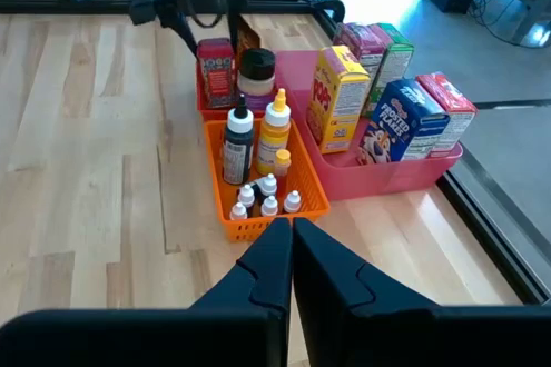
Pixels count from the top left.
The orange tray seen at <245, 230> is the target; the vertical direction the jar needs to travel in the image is down.
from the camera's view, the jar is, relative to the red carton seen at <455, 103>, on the left.
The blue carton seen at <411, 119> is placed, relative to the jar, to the right in this shot.
